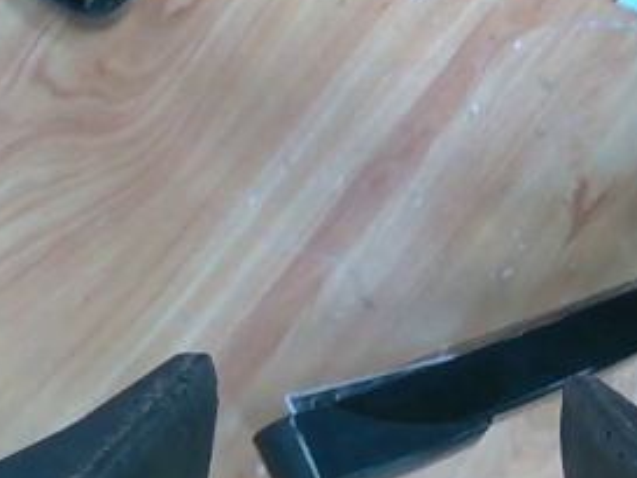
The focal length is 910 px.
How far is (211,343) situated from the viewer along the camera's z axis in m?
0.304

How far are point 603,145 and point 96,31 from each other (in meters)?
0.181

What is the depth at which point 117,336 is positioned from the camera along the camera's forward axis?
0.301m

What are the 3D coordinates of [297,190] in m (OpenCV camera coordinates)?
(-0.007, -0.016, 0.313)

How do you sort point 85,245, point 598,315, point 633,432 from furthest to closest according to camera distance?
1. point 85,245
2. point 598,315
3. point 633,432

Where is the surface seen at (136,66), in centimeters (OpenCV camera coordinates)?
(-6.0, -5.7, 31.2)

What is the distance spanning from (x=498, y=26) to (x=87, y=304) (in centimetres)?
17.2

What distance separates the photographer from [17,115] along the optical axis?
30.6 cm

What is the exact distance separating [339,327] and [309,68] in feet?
0.294

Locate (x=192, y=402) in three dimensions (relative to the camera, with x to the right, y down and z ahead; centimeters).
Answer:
(-1.8, 2.4, 13.6)

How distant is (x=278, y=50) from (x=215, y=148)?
4.1cm

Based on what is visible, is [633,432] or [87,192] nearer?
[633,432]

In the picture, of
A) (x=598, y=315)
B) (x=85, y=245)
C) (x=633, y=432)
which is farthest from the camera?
(x=85, y=245)

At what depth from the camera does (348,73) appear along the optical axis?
0.319m

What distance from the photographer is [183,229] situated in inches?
12.09

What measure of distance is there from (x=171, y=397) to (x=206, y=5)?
0.710 ft

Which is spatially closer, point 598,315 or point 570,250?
point 598,315

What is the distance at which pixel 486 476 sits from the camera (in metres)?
0.308

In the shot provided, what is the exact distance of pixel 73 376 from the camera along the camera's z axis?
0.298m

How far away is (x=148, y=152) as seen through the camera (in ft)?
1.013

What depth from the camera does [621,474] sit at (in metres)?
0.103

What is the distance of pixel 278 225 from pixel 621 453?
0.215 m

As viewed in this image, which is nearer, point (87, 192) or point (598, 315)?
point (598, 315)
